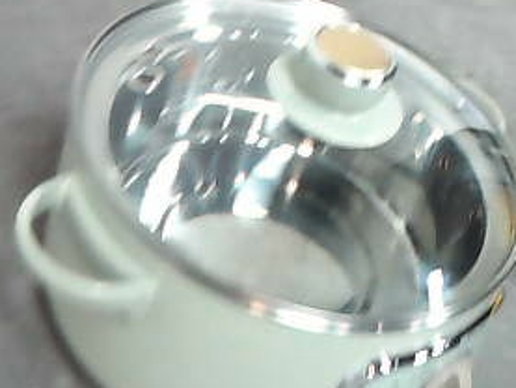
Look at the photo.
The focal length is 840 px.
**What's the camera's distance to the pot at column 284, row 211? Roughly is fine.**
Roughly 555 millimetres.

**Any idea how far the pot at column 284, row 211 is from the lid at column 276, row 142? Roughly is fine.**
Roughly 55 millimetres.

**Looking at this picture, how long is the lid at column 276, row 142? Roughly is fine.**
Roughly 234 millimetres.

